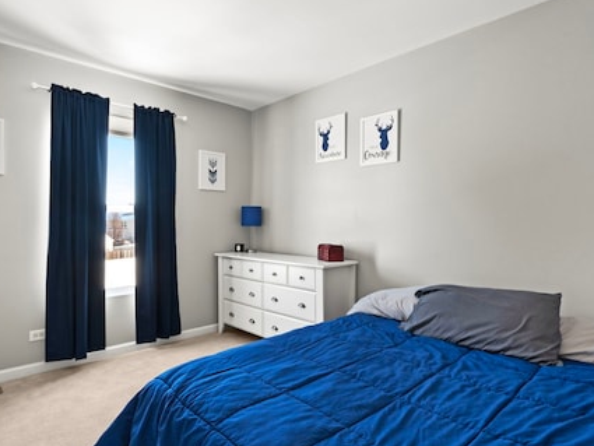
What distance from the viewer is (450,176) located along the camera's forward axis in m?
2.95

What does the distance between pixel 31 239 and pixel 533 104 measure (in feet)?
12.1

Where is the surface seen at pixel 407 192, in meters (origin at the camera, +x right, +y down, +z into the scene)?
(0.86, -0.24, 3.18)

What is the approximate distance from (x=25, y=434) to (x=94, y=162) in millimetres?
2017

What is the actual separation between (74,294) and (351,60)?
3012mm

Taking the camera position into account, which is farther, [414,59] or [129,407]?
[414,59]

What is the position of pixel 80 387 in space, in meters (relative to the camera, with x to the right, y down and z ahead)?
(-1.59, 1.21, 2.60)

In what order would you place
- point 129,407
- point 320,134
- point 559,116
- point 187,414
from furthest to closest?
point 320,134 > point 559,116 > point 129,407 > point 187,414

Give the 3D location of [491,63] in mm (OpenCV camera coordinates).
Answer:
(1288, -1077, 2766)

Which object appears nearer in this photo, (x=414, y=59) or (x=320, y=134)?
(x=414, y=59)

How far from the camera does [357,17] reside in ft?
8.59

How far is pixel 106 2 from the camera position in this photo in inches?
87.8

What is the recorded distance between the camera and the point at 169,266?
360 centimetres

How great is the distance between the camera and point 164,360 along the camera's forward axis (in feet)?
10.5

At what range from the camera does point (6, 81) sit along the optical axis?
263cm

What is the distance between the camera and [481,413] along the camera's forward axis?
1.42 m

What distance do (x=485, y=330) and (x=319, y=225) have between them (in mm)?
1905

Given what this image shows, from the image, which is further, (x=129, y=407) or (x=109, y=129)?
(x=109, y=129)

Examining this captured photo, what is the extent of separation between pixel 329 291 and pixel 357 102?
1688 mm

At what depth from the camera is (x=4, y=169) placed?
8.59ft

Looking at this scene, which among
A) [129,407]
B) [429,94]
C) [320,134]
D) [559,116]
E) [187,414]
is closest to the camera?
[187,414]

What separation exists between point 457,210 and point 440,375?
1.49 meters

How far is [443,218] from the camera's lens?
298cm
